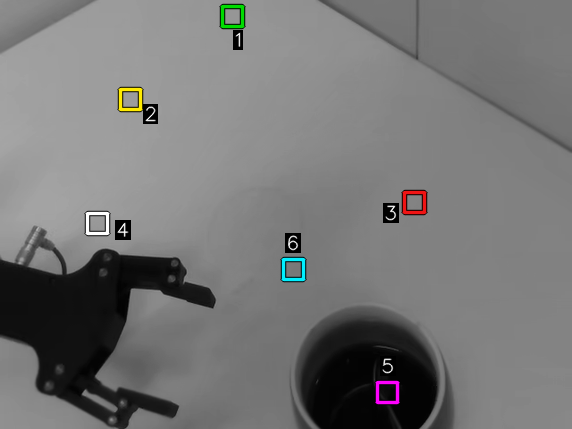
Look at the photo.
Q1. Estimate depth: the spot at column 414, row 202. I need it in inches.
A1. 17.2 inches

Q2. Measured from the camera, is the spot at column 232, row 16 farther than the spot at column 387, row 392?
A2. Yep

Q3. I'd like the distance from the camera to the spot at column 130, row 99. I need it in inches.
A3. 22.6 inches

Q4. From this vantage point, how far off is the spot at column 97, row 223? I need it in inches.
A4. 19.0 inches

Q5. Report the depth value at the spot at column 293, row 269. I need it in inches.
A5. 16.6 inches

